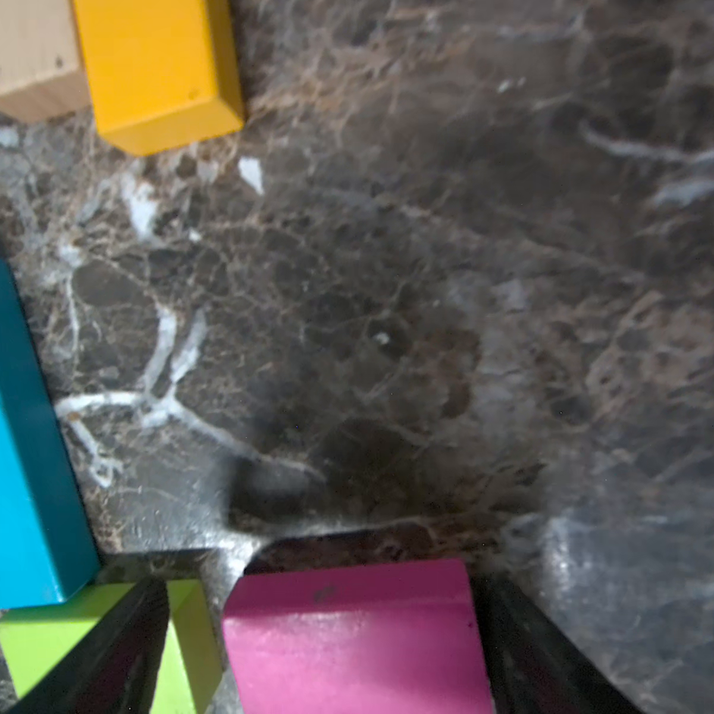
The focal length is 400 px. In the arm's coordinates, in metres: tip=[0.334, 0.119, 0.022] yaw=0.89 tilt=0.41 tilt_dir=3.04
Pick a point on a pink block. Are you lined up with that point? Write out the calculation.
Pink block: pixel (352, 636)
Spot straight below the gripper: (320, 596)
Error right in the image: about 0.009 m
Error up in the image: about -0.003 m
Image right, in the arm's axes = (cos(yaw), sin(yaw)) = (cos(0.89), sin(0.89)) = (0.629, 0.777)
Image up, in the arm's axes = (-sin(yaw), cos(yaw)) = (-0.777, 0.629)
Move = error right * image right + error up * image up = 0.009 * (0.629, 0.777) + (-0.003) * (-0.777, 0.629) = (0.008, 0.005) m
Target = tip + move = (0.334, 0.119) + (0.008, 0.005) = (0.342, 0.124) m
Distance to move = sqrt(0.008^2 + 0.005^2) = 0.009 m
Lined up (within 0.02 m)? 0.009 < 0.02, so yes
